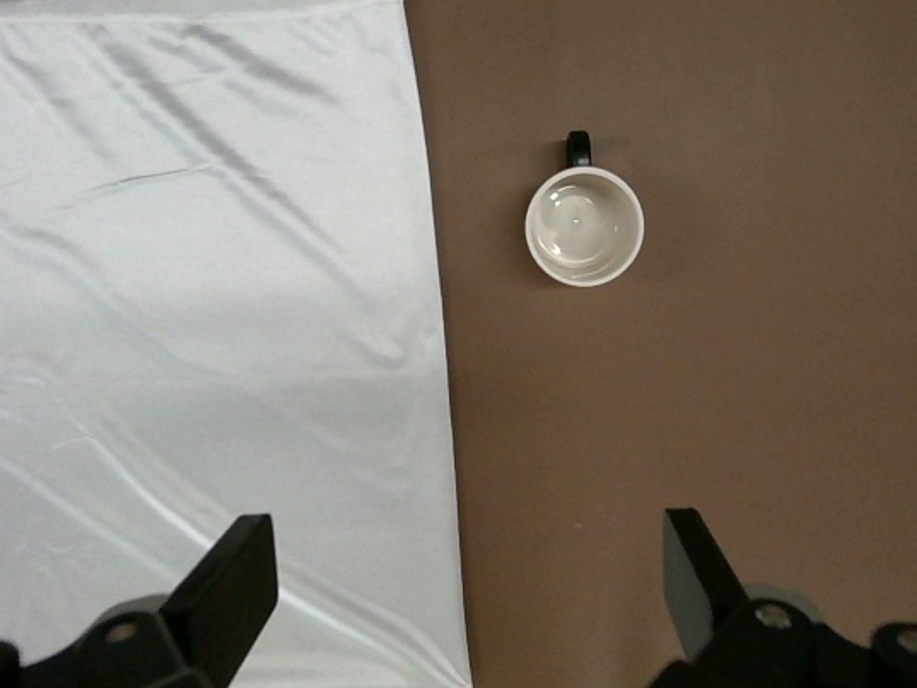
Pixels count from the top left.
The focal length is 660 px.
The white mug located at (583, 226) is roughly 92mm across.
The straight-line distance between the white mug located at (583, 226) and the white cloth located at (186, 294) is 360mm.
